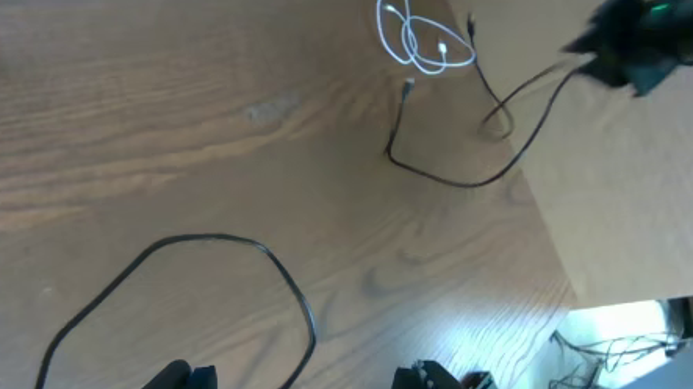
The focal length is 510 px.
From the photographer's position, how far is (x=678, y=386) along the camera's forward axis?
39.3cm

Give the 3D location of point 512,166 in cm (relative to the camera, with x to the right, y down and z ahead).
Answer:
(29.7, -5.0, 94.6)

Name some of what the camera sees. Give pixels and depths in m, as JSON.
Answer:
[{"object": "white coil", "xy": [420, 35], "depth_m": 0.858}]

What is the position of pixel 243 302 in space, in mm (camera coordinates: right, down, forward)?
(-103, 107, 497)

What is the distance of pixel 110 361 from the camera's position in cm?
39.7

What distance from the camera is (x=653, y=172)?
0.844m

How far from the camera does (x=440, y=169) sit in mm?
790

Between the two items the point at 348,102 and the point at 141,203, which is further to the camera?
the point at 348,102

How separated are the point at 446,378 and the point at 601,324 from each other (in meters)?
3.308

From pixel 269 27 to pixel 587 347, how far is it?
9.094 feet

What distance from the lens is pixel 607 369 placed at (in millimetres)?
2795

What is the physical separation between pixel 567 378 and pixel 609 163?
2.080 meters

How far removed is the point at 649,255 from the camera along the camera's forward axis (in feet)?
2.892

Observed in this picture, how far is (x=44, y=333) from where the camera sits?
37.1cm

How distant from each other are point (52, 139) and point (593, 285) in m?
0.907

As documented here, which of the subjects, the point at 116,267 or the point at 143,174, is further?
the point at 143,174

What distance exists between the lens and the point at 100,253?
41.5cm

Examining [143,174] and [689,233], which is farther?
[689,233]
